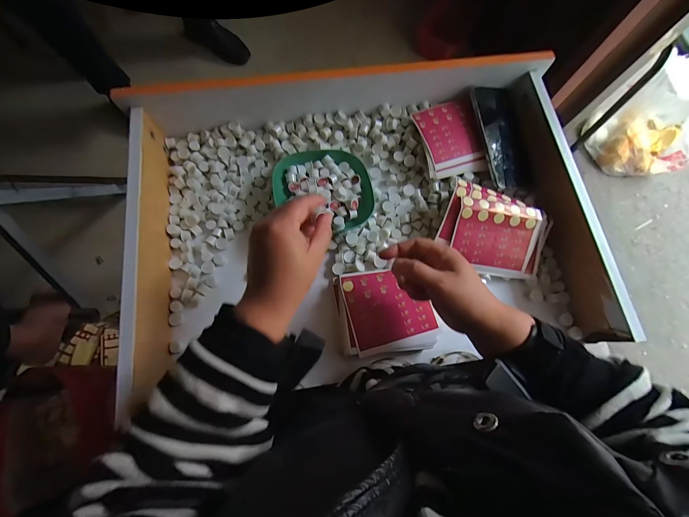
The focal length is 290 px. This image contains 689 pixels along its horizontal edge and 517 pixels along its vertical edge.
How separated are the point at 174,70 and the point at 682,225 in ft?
6.42

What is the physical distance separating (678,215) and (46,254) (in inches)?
78.19

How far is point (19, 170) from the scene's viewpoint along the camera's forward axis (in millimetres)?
888

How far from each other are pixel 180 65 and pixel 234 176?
98.7 centimetres

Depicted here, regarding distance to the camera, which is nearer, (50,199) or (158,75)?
(50,199)

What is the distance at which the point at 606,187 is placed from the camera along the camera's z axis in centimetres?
110.7

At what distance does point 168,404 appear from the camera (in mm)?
231

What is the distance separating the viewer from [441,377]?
0.38m

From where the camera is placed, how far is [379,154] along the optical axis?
465 millimetres

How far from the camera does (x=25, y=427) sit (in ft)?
1.93

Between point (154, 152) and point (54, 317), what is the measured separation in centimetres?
67.4

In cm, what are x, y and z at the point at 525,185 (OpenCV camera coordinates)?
(28.7, -11.6, 46.6)

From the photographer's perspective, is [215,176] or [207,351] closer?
[207,351]

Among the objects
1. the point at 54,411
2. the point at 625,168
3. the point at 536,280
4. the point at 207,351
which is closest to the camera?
the point at 207,351

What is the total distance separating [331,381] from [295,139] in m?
0.36

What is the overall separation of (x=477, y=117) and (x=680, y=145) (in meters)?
1.16

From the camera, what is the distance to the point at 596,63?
69.0 cm

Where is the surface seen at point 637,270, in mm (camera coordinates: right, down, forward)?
(1035, 42, 1038)

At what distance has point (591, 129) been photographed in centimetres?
100.9

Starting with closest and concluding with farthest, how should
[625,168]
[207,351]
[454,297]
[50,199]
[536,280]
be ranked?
[207,351]
[454,297]
[536,280]
[50,199]
[625,168]

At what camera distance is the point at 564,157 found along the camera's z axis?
0.40 m

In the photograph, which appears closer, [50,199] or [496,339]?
[496,339]

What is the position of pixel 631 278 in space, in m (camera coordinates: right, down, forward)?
(1.042, 0.072, 1.068)
